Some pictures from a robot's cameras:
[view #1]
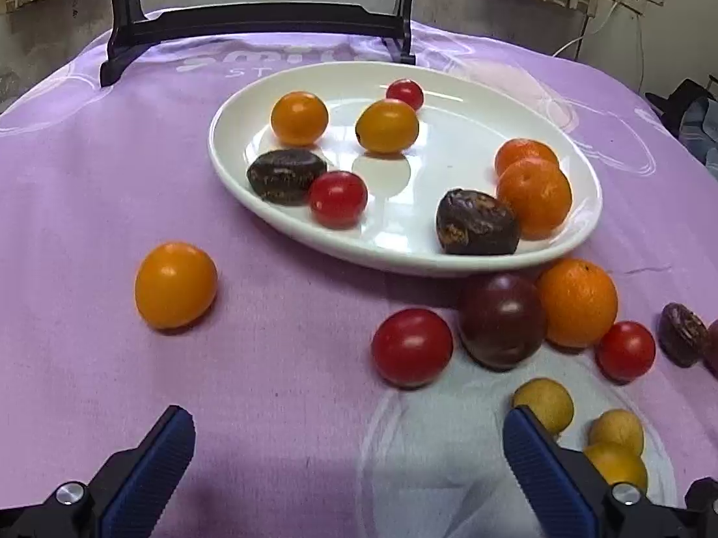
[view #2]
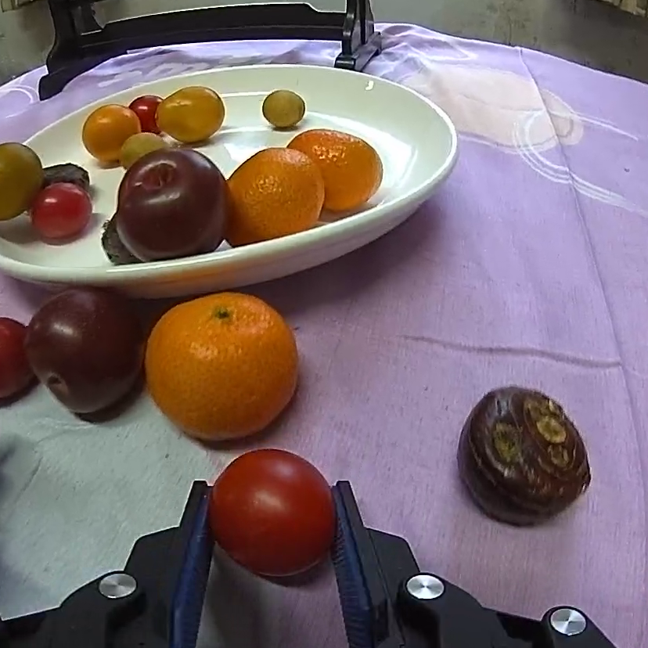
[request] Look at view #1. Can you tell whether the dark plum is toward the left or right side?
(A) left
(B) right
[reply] B
